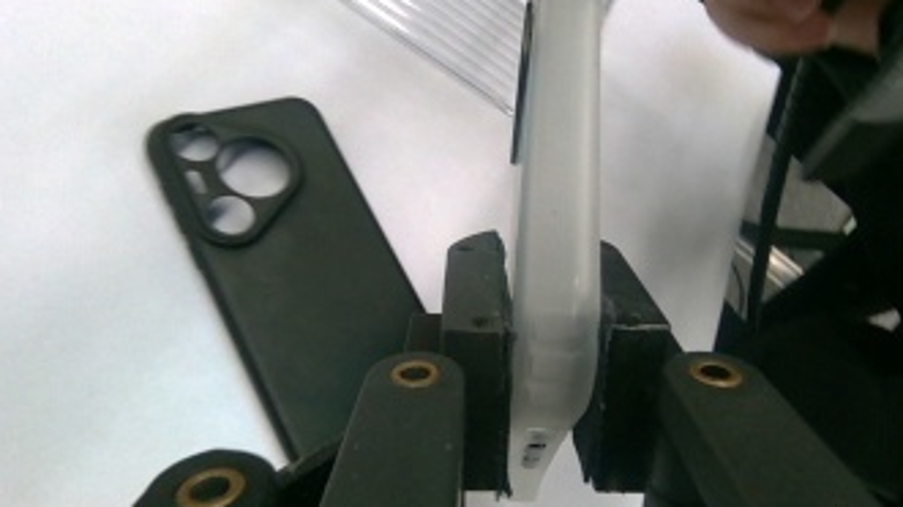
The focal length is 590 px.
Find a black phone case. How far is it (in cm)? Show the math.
Pixel: (306, 282)
Edges: (215, 296), (376, 220)
Size in pixels = √((376 - 215)² + (296 - 220)²) = 178 px
Physical size ≈ 7.4 cm
Distance from the camera = focal length × physical size / size in pixels = 590 × 7.4 / 178 = 24.5 cm
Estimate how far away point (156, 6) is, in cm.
27.4
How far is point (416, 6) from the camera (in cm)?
34.2
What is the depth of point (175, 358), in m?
0.219
